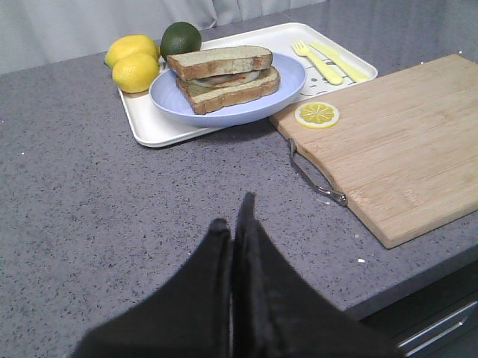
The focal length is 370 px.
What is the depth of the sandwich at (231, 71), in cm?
53.2
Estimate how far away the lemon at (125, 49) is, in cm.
59.2
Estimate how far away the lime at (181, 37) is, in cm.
60.8
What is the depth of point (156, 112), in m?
0.54
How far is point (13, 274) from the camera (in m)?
0.35
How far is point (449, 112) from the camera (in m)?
0.46
